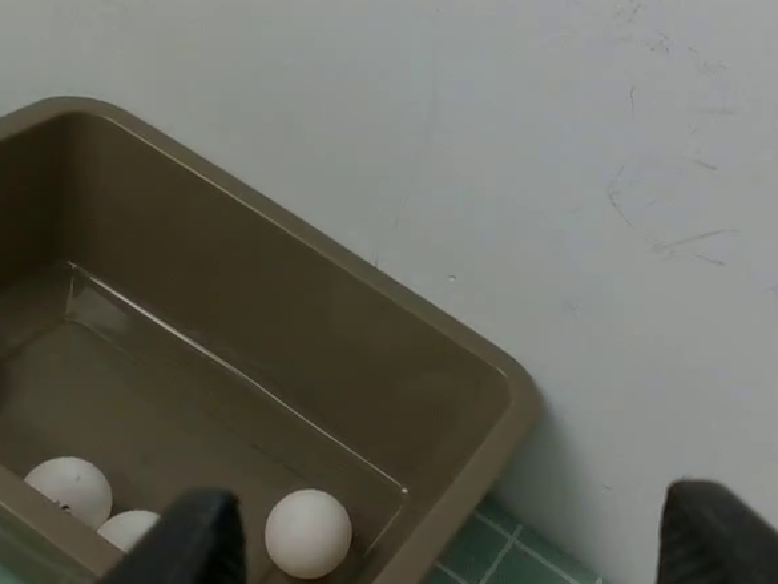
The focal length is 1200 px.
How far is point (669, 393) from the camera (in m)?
0.570
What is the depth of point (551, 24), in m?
0.517
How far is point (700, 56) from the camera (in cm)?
49.1
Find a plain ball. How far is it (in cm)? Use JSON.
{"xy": [310, 530], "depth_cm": 55.7}
